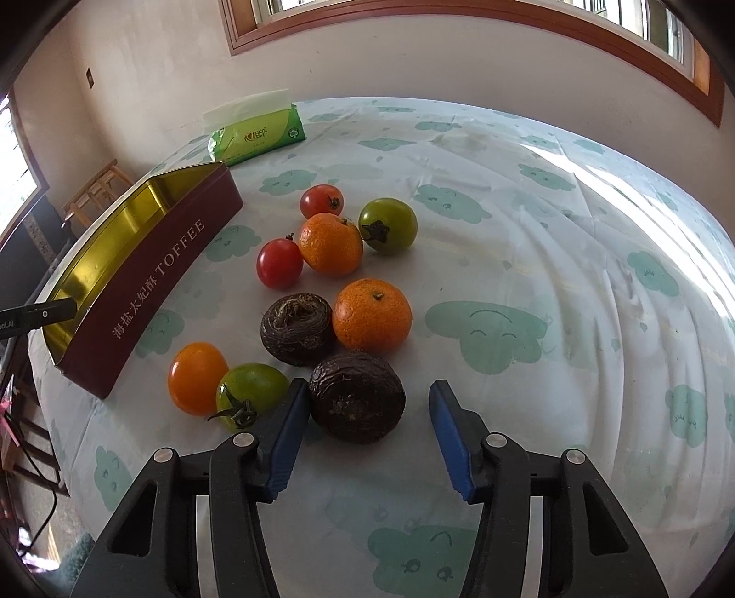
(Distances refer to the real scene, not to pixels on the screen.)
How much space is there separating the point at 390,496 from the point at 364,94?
88.7 centimetres

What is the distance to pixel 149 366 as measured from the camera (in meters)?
0.152

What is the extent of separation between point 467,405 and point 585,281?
125 mm

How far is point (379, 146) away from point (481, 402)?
29.5 cm

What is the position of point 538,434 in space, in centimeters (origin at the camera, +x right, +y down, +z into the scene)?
(8.0, 5.8, 10.7)

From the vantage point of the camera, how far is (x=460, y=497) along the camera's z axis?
0.098 meters

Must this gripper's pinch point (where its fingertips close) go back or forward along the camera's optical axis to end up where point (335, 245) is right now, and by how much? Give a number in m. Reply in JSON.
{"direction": "forward", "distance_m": 0.021}

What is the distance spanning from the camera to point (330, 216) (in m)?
0.157

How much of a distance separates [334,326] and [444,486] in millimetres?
88

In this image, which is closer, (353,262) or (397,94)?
(353,262)

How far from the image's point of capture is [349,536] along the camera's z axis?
9.3cm

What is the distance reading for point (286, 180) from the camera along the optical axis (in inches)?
10.46

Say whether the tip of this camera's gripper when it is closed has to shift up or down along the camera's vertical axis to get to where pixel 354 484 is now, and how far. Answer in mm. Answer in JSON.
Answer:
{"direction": "down", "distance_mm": 39}

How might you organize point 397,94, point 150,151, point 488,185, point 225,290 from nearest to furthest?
point 225,290, point 488,185, point 397,94, point 150,151

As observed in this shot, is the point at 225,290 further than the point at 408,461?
Yes

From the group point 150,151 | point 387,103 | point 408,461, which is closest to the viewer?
point 408,461

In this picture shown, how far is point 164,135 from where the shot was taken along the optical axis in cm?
107.5

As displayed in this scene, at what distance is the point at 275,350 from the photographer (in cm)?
13.1

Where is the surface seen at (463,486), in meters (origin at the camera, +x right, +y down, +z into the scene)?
(0.025, 0.046, 0.061)

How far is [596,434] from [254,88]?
47.00 inches

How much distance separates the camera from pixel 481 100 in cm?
52.6

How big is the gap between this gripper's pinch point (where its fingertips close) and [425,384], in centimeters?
2.6

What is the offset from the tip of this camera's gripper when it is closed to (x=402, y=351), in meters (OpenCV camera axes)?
(0.016, -0.017, 0.013)

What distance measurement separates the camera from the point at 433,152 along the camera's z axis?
0.270 m

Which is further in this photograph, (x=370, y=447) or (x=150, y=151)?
(x=150, y=151)

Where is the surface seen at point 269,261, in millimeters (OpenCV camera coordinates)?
(-58, -30, 158)

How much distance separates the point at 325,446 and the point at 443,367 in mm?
68
